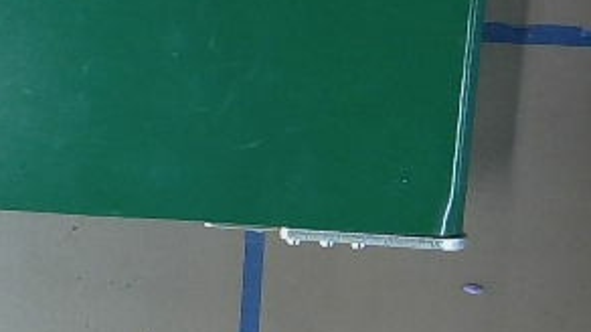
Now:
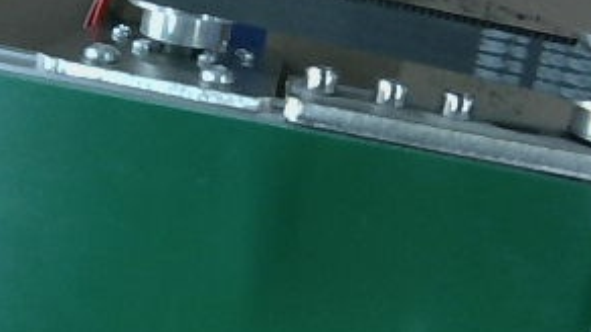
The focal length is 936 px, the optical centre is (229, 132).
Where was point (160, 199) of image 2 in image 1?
out of view
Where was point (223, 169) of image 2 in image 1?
out of view
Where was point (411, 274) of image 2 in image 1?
out of view
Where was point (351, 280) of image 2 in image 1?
out of view
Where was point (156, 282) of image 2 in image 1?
out of view
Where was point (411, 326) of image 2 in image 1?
out of view
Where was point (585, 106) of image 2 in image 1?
out of view
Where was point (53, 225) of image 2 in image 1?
out of view
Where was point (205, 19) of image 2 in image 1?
out of view
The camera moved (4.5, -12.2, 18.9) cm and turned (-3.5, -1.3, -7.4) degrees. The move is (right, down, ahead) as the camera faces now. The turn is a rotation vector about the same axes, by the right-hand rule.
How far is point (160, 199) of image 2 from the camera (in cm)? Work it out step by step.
Match in image 1: out of view, so can't triangulate
Estimated depth ≈ 19.3 cm
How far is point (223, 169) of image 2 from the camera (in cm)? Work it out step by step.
Match in image 1: out of view, so can't triangulate
Estimated depth ≈ 19.1 cm
